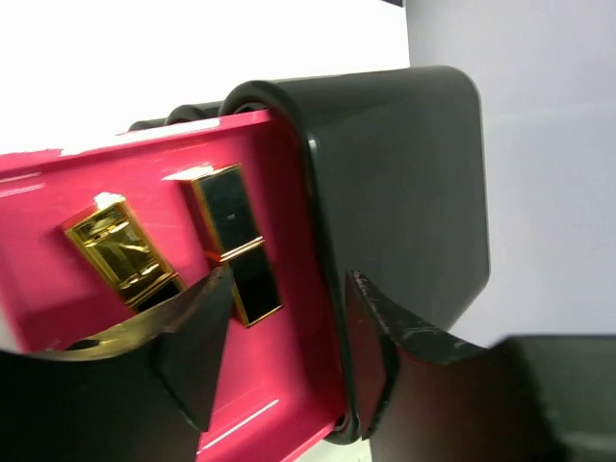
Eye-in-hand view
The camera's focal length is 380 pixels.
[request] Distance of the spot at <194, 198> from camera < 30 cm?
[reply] Yes
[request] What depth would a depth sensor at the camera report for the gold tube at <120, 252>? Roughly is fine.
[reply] Around 14 cm
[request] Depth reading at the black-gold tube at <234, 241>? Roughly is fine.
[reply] Around 17 cm
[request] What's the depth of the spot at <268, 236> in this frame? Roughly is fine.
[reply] Around 19 cm
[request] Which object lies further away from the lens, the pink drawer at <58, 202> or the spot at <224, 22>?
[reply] The spot at <224, 22>
